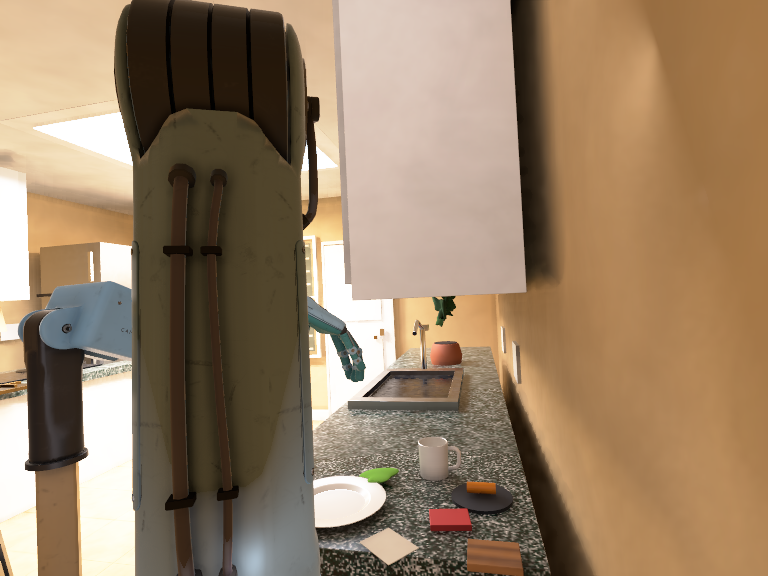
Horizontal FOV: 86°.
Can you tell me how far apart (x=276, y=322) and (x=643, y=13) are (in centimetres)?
55.9

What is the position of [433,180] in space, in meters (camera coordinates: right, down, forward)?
(0.134, -0.292, 1.114)

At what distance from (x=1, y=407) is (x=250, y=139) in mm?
3849

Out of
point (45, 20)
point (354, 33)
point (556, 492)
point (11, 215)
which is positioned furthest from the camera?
point (11, 215)

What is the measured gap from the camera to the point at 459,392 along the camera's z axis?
1985 millimetres

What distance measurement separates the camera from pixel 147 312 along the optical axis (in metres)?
0.213

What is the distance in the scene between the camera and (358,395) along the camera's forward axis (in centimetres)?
201.6

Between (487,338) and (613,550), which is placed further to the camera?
(487,338)

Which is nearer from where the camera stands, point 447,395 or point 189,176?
point 189,176

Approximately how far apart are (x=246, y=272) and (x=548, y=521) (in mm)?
1625

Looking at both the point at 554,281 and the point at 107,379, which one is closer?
the point at 554,281

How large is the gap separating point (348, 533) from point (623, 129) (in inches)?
36.39

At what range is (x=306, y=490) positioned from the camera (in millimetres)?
230

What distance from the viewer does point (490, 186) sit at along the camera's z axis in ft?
3.547

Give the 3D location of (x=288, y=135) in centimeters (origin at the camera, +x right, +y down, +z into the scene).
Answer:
(-6.0, -9.6, 25.8)

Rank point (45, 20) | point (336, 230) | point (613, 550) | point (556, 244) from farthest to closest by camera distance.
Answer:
point (336, 230), point (45, 20), point (556, 244), point (613, 550)

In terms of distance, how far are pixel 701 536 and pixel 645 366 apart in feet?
0.621

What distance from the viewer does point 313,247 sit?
194.86 inches

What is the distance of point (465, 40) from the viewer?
1100mm

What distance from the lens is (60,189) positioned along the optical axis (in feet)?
13.627

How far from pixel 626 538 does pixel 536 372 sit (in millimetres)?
942

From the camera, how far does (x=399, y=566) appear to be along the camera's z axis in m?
0.820

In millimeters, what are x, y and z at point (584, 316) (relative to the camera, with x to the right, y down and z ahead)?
(398, 57, 815)
